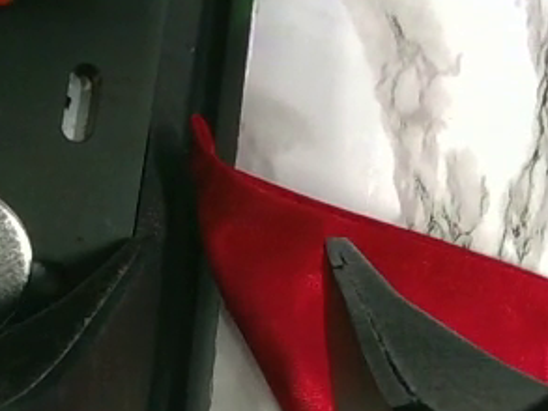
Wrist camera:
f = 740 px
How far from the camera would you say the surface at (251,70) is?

About 17 cm

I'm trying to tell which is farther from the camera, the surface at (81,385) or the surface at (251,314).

The surface at (251,314)

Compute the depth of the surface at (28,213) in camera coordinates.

About 14 cm

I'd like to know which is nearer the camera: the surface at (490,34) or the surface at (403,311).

The surface at (403,311)

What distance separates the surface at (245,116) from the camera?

About 17 cm

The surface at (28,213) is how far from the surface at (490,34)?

About 13 cm

